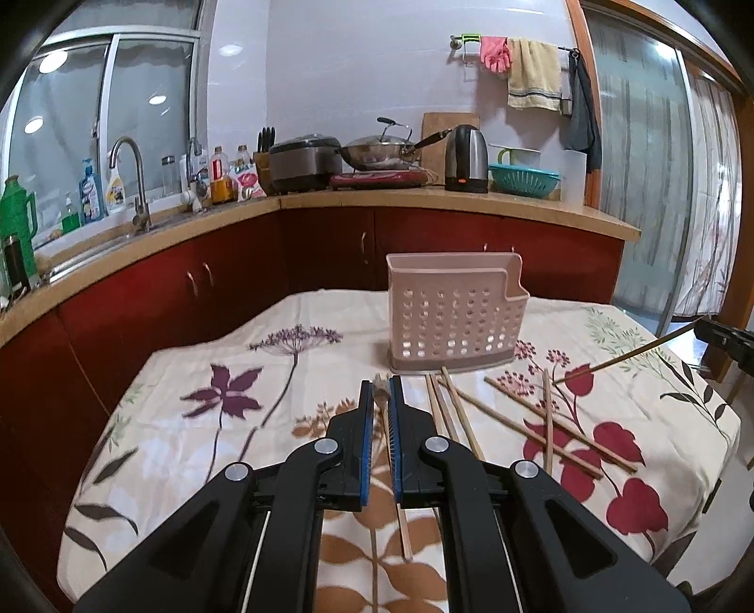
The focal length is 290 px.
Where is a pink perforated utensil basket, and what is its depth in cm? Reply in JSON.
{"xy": [456, 307], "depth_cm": 33.2}
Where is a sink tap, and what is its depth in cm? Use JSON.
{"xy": [142, 220], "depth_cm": 75.3}
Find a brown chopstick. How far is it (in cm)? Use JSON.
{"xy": [498, 386], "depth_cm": 34.5}
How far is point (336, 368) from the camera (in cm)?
39.3
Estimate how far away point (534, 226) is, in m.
0.65
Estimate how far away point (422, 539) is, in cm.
18.5
